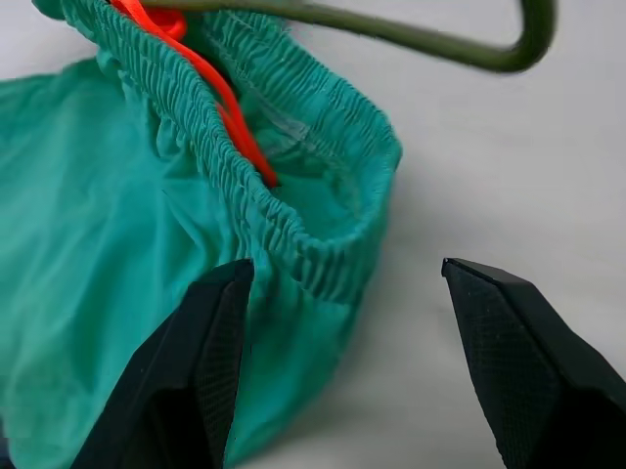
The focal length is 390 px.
Operator: How far is the spot at (336, 128) from me, looking through this camera in meters?
Robot: About 0.134m.
Operator: How far is the spot at (310, 142) from me, looking through this camera in meters?
Robot: About 0.141m.
Operator: How far is the orange drawstring at (231, 106) from me, looking through this camera in meters?
Robot: About 0.139m.
Operator: How far is the spot at (20, 376) from me, looking through this camera in meters?
Robot: About 0.146m.
Operator: How far is the spot at (19, 266) from me, looking through this camera in meters?
Robot: About 0.174m.
Operator: How far is the spot at (100, 23) from me, looking through this camera in meters?
Robot: About 0.160m.
